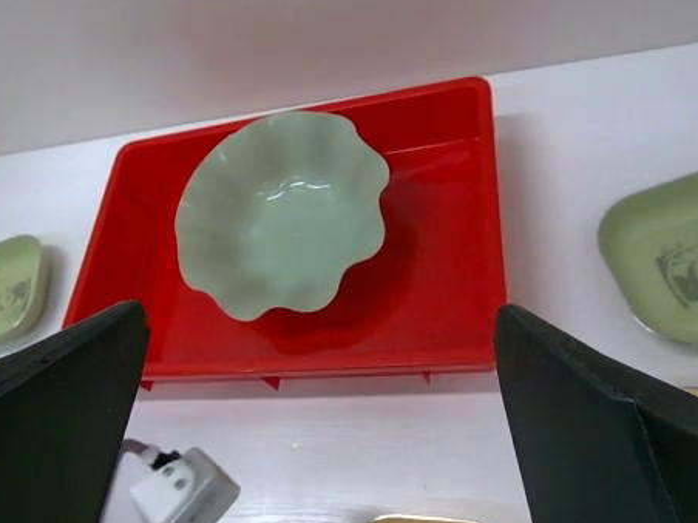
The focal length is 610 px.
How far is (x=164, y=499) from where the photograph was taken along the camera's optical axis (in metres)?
0.336

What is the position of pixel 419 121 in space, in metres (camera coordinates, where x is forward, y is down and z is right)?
(0.627, -0.146, 0.073)

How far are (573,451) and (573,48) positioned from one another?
628 millimetres

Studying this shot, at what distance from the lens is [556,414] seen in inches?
4.17

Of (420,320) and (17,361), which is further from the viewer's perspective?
(420,320)

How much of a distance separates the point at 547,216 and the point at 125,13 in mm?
498

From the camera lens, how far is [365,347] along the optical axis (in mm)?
570

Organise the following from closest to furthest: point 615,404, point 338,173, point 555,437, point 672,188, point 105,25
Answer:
point 615,404, point 555,437, point 672,188, point 338,173, point 105,25

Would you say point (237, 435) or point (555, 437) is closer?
point (555, 437)

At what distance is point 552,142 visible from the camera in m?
0.613

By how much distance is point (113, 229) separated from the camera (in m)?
0.670

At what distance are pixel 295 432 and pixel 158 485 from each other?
223 millimetres

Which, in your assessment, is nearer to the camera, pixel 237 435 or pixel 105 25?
pixel 237 435

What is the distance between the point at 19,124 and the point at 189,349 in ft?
1.547

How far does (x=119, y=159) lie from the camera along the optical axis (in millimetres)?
699

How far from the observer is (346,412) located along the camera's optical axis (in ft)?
1.805

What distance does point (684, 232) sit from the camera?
52.5 centimetres

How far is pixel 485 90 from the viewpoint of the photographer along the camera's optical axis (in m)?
0.573

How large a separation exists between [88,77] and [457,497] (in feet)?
2.120

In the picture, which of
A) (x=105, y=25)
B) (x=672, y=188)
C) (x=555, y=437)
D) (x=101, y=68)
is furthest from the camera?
(x=101, y=68)

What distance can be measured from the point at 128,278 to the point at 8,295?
207 millimetres

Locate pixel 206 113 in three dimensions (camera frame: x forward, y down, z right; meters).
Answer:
(0.789, -0.195, -0.188)

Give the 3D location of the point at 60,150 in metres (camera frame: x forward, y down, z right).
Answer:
(0.877, -0.164, -0.424)
